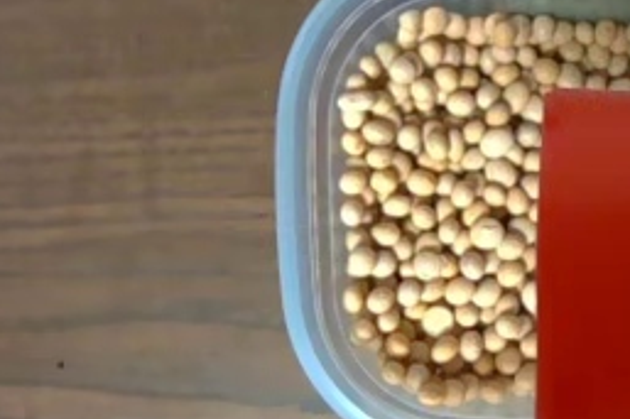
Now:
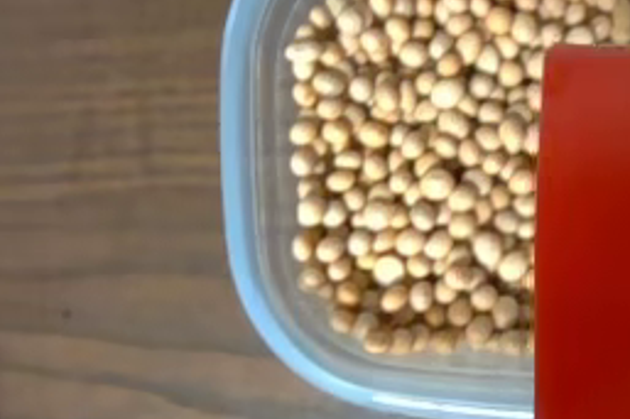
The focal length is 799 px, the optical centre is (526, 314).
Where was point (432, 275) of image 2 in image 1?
[481, 324]
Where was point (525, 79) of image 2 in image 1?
hidden
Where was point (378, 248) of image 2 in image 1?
[428, 298]
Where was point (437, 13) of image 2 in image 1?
[483, 63]
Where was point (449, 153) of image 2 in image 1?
[497, 201]
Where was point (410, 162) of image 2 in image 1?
[459, 211]
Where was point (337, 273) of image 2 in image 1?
[386, 324]
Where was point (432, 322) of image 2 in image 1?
[481, 371]
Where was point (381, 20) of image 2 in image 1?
[430, 70]
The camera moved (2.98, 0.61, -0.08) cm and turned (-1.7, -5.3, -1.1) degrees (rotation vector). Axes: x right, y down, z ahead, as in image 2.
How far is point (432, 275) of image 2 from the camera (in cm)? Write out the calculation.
In image 1: (481, 324)
Lens distortion: small
Without the rotation = (481, 324) rotated by (1.7, 5.3, 1.1) degrees = (555, 300)
Disparity in x = 555 - 432 = 123 px
Pixels from centre = 555 - 526 = 29 px
Depth = (focal length * move right - pixels from centre * move ahead) / disparity = (799 * 2.98 - 29 * (-0.08)) / 123 = (2381.02 - (-2.32)) / 123 = 2383.34 / 123 = 19.4 cm
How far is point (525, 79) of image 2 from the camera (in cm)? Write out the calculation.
In image 1: hidden, so can't triangulate
Estimated depth: about 19.6 cm
